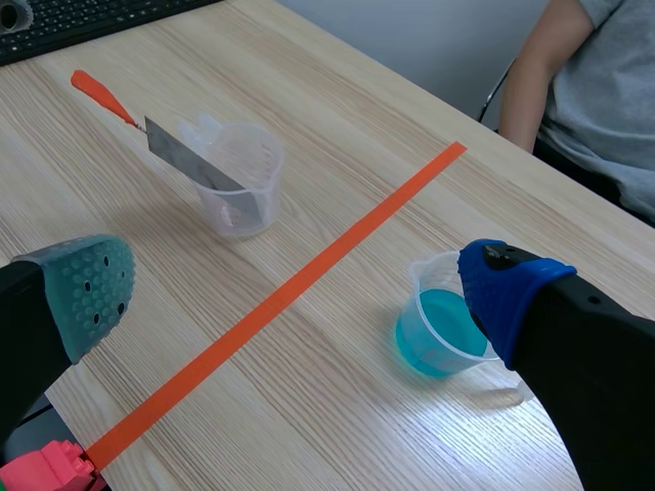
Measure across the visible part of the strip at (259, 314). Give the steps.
Physical size ≈ 52.9 cm
Edge pixels: (93, 461), (456, 142)
Apparent size = √((456 - 93)² + (461 - 142)²) = 483 px
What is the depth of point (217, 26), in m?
0.649
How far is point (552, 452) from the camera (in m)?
0.340
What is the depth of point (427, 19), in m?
0.904
